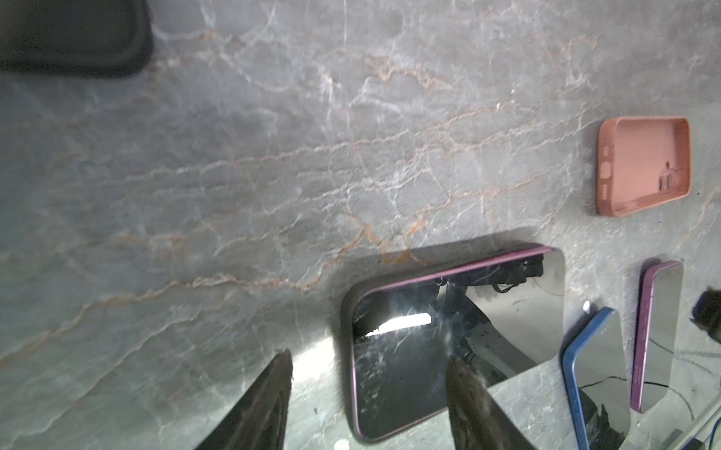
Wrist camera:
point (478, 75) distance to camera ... 6 inches
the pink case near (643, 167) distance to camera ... 9 inches
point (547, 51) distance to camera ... 7 inches
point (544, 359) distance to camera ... 7 inches
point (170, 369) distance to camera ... 4 inches
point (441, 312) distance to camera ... 5 inches
